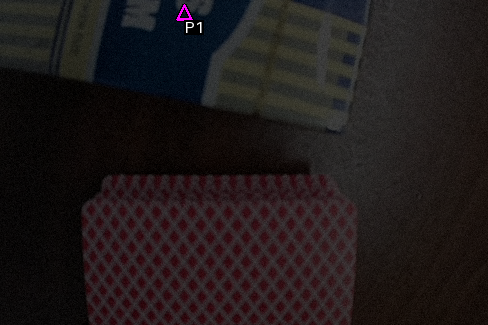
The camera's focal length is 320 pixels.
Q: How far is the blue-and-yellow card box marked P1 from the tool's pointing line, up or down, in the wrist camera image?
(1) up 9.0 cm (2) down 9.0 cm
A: 1
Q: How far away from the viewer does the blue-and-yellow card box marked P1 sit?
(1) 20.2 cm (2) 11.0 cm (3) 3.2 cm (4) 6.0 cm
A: 4
